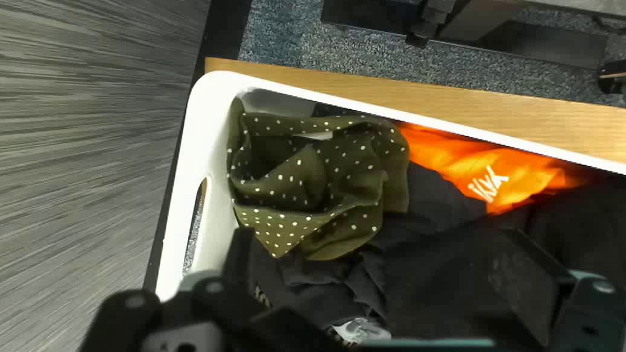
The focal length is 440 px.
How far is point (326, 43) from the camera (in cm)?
115.3
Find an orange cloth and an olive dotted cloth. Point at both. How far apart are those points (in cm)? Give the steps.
Orange cloth: pixel (483, 167), depth ≈ 39.7 cm
Olive dotted cloth: pixel (321, 179), depth ≈ 40.6 cm
Gap in the image plane ≈ 14.6 cm
Depth gap = 40.6 − 39.7 = 0.9 cm
Distance = √(gap in the image plane² + depth gap²) = √(14.6² + 0.9²) = 14.6 cm
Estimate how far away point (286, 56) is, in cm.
117.9
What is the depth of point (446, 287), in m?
0.372
